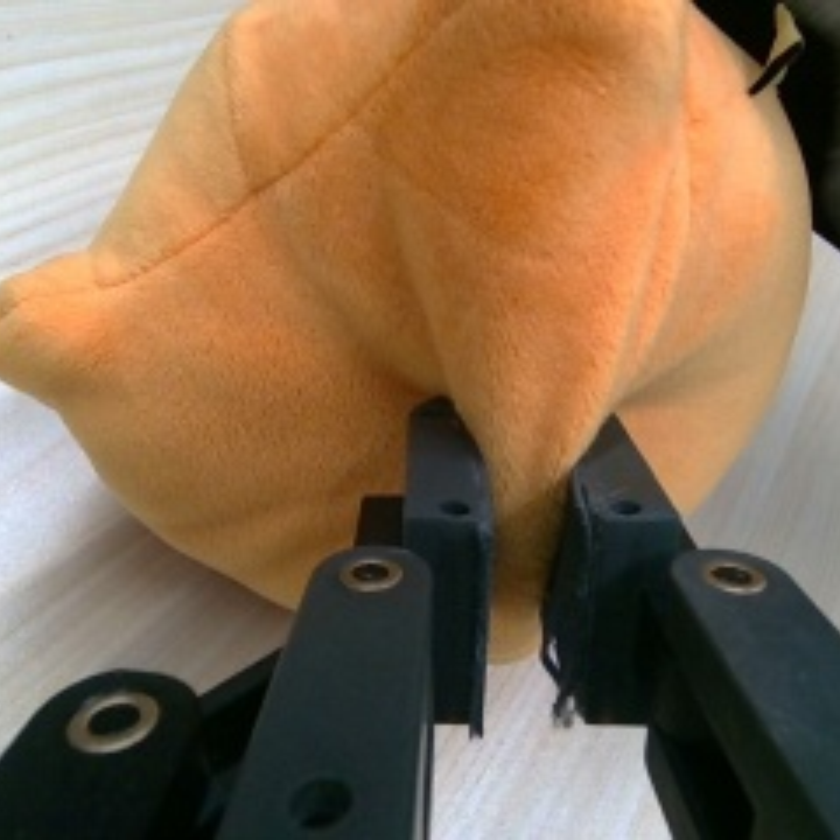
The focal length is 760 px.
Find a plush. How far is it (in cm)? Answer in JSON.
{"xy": [463, 201], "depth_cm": 8.2}
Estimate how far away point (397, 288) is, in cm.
9.2
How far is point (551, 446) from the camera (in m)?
0.088
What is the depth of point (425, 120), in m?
0.082
